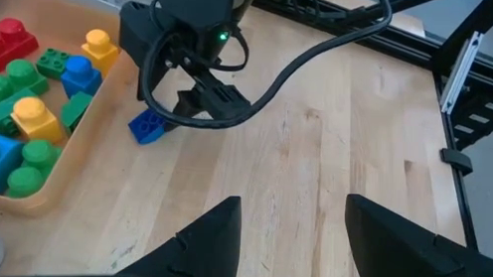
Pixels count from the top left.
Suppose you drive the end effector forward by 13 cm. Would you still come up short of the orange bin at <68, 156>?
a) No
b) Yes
b
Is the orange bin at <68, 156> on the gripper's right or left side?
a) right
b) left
b
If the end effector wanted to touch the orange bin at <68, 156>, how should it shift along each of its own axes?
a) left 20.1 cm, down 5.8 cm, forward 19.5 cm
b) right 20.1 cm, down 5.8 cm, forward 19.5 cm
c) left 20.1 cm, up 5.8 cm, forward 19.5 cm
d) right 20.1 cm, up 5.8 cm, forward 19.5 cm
a
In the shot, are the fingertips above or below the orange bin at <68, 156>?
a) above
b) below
b
